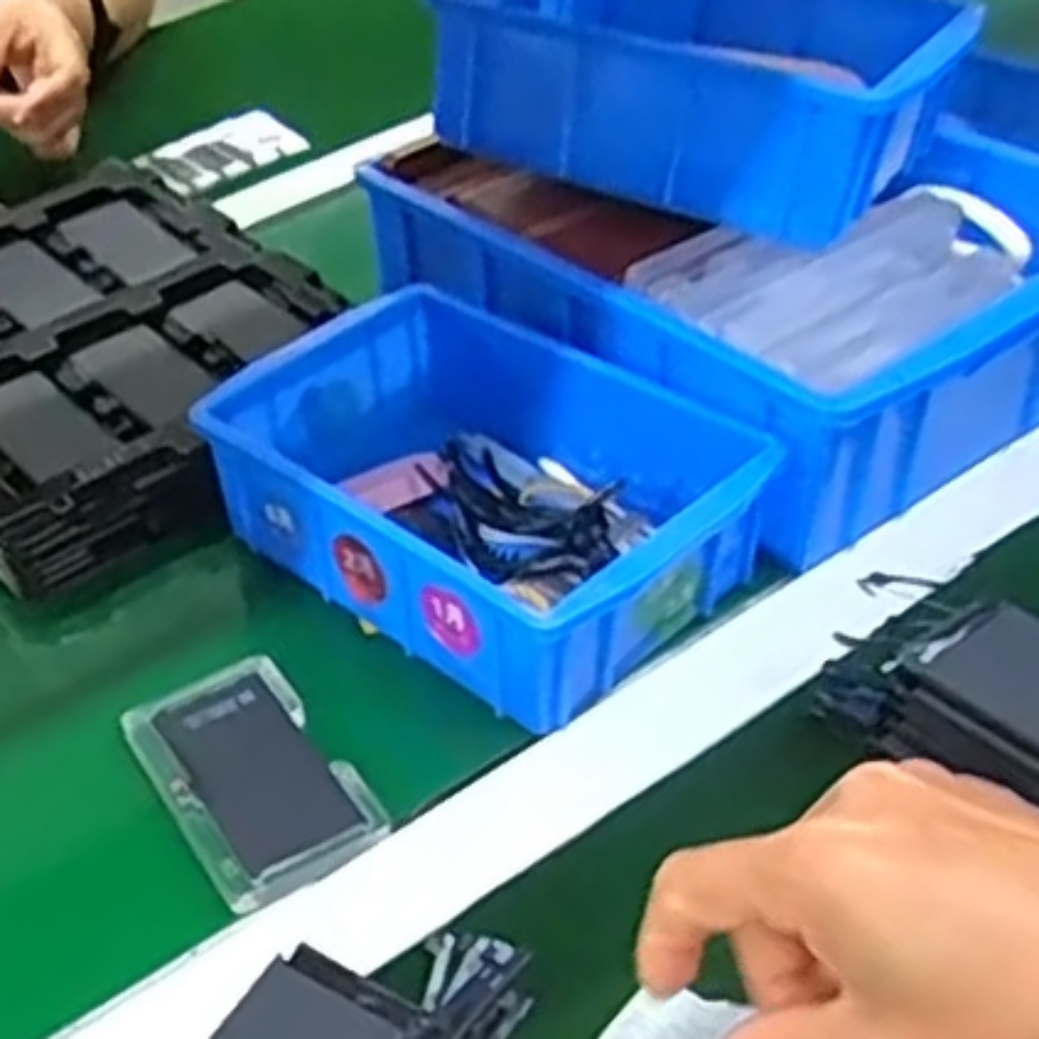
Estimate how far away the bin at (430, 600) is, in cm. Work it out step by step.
Edges: (285, 348), (700, 622)
True size ≈ 19.7 cm
Size in the image = √((700 − 285)² + (622 − 348)²) = 497 px
Focal length ≈ 1410 px
Depth = focal length × true size ÷ size in the image = 1410 × 19.7 ÷ 497 = 55.9 cm
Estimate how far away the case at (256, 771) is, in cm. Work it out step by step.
Edges: (197, 681), (319, 879)
True size ≈ 8.3 cm
Size in the image = √((319 − 197)² + (879 − 681)²) = 233 px
Depth = focal length × true size ÷ size in the image = 1410 × 8.3 ÷ 233 = 50.2 cm
